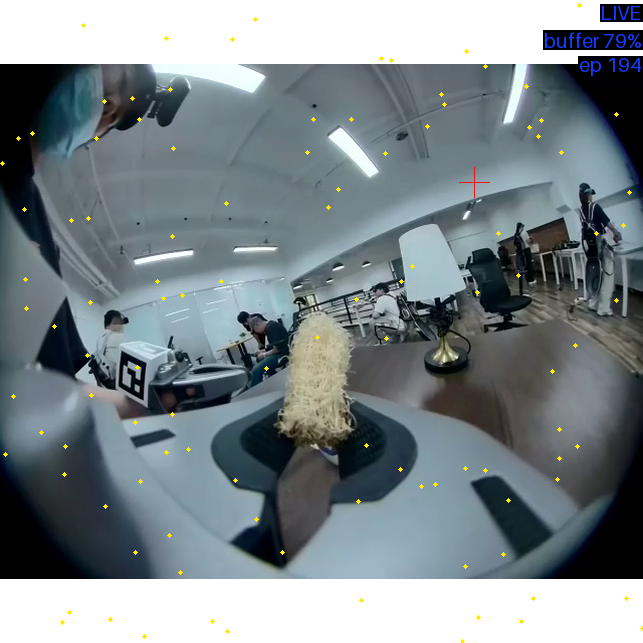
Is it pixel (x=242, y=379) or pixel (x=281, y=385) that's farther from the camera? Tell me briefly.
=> Pixel (x=281, y=385) is deeper.
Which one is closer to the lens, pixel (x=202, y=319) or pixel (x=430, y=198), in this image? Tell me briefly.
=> Pixel (x=430, y=198) is the nearer one.
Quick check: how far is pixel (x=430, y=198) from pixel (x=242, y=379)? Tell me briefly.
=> They're about 4.18 metres apart.
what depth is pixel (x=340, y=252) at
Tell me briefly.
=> Roughly 4.08 metres.
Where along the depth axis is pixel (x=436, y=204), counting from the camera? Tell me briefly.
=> About 2.29 metres from the camera.
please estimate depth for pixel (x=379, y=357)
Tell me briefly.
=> The depth is 0.57 metres.
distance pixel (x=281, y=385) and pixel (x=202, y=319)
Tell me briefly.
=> They're about 4.12 metres apart.
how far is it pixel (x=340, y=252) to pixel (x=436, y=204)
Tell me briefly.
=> Roughly 2.68 metres in a straight line.
